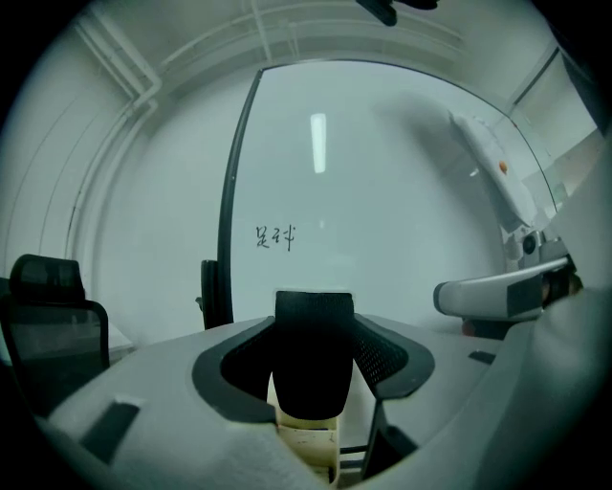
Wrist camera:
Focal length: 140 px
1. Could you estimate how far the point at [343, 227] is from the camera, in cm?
Approximately 15.7 cm.
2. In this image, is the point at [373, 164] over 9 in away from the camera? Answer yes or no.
No
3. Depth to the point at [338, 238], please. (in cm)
Approximately 15.5 cm.
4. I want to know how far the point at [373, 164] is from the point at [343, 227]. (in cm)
Close to 9.9 cm.
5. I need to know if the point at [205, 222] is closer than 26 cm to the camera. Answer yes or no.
No
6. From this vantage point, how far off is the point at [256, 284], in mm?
About 154 mm.
